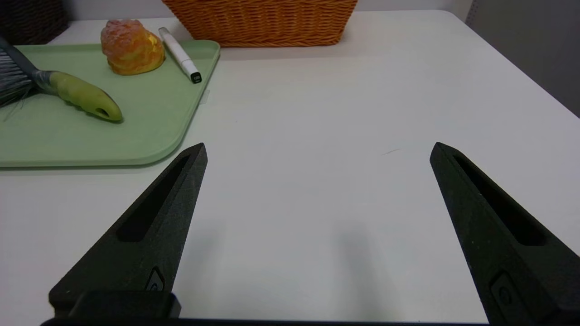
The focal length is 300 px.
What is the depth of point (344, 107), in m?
0.325
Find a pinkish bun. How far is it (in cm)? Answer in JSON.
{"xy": [131, 45], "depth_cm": 37.0}
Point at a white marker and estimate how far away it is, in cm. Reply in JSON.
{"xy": [180, 55], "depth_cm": 38.8}
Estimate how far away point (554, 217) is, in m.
0.214
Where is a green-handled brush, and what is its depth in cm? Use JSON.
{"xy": [72, 90], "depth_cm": 31.8}
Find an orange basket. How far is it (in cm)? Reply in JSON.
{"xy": [267, 21], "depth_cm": 41.1}
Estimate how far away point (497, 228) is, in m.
0.077
